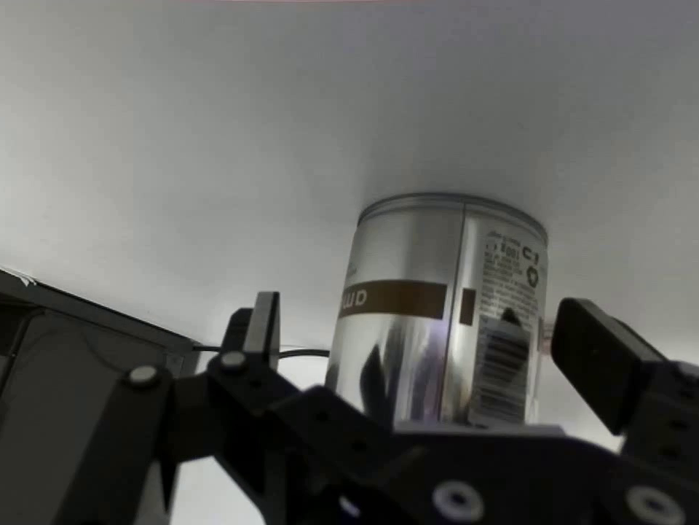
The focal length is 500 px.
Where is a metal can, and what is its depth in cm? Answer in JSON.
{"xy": [439, 330], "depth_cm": 15.2}
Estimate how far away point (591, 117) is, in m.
0.119
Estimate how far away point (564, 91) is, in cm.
11.3
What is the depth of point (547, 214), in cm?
16.8
